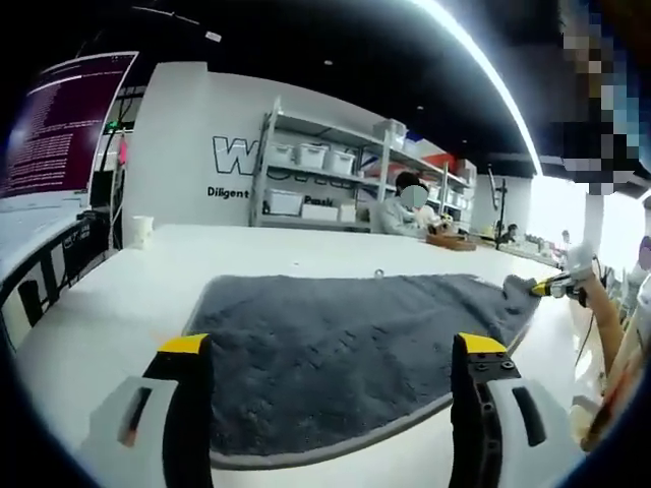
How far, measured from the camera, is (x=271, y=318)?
0.822ft

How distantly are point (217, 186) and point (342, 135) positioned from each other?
1.690 meters

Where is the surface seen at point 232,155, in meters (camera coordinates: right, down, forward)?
(-1.188, -1.089, 2.284)

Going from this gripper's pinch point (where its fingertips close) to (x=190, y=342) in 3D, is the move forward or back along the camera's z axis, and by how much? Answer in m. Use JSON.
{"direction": "back", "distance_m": 0.036}

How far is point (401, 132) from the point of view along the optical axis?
2.758 meters

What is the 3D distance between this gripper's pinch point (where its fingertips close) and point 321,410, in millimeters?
78

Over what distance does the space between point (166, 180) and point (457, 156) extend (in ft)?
19.294

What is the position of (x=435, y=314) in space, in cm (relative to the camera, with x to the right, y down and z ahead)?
(17.4, 11.6, 31.0)

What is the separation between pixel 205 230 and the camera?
0.782m

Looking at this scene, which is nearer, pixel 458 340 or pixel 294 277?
pixel 458 340

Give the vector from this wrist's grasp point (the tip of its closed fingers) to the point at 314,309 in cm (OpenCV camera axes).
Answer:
(-1.8, 4.2, 17.0)

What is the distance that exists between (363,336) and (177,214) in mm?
2639

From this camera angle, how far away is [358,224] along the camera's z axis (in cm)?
279.7

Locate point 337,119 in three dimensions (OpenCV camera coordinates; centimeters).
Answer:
(11.1, -184.4, 280.9)

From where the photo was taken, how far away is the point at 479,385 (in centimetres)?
5.7

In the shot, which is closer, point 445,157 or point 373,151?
point 373,151

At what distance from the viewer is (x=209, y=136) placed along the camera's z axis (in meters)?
2.065

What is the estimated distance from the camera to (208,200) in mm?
2260

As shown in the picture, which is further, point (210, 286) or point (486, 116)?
point (486, 116)

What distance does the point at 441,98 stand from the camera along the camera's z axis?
89.82 inches

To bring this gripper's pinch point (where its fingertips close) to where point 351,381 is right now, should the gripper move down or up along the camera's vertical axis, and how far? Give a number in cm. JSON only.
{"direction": "down", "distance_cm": 7.3}

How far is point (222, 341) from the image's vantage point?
0.187m

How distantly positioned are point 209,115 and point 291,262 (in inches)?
101.50

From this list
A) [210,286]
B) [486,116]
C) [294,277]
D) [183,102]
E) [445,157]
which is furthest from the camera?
[445,157]

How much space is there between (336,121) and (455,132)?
2423 mm

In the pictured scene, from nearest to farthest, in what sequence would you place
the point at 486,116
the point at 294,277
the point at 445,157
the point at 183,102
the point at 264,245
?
the point at 294,277 < the point at 264,245 < the point at 183,102 < the point at 486,116 < the point at 445,157

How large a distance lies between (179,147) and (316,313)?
266.7 cm
